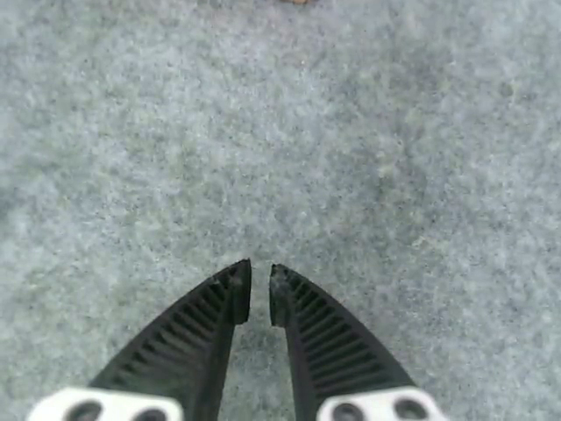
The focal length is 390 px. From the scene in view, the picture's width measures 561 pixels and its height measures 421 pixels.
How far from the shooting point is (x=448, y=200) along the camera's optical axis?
0.498 feet

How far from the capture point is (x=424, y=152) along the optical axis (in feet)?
0.50

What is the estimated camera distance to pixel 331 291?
14.3 centimetres

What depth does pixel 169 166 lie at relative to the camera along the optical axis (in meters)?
0.14

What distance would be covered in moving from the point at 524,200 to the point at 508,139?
2.5 centimetres

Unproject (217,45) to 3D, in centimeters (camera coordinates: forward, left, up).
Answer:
(14.5, 2.6, 6.1)

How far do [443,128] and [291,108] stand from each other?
0.195 feet

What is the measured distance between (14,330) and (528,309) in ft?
0.60

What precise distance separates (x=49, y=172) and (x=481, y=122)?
0.521 feet

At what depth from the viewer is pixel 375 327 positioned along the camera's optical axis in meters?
0.14

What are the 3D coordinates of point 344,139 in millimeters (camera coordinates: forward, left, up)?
(147, -21, 27)

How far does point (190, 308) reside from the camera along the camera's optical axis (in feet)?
0.34

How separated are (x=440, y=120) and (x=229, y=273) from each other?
0.10 meters

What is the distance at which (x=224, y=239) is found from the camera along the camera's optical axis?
0.454 feet

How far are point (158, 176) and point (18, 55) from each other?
6.3 centimetres

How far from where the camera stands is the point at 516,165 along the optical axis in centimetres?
15.7

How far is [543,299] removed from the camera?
155 mm

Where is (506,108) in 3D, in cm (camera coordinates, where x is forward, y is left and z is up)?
(15.7, -8.6, 4.1)
